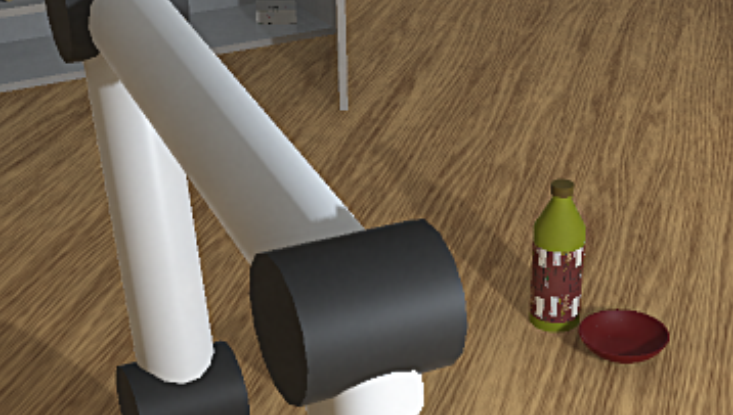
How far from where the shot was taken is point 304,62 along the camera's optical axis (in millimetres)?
2687

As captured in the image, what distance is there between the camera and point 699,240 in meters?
1.979

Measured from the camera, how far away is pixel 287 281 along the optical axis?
810 millimetres

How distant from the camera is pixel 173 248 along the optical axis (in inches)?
51.64

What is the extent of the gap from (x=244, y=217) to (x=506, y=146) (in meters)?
1.420

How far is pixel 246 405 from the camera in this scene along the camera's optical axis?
4.465 feet

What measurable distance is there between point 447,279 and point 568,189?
0.865 metres

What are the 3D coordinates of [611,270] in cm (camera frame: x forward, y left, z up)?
(189.7, -35.7, -9.2)

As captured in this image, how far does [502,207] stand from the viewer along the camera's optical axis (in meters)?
2.088

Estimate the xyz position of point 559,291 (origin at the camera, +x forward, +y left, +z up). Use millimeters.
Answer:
(1718, -255, -110)

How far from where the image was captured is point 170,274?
1.315 m

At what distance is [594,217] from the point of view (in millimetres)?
2052

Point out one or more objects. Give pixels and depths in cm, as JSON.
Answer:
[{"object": "bottle", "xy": [557, 262], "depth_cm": 169.9}, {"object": "bowl", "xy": [623, 336], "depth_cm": 172.7}]
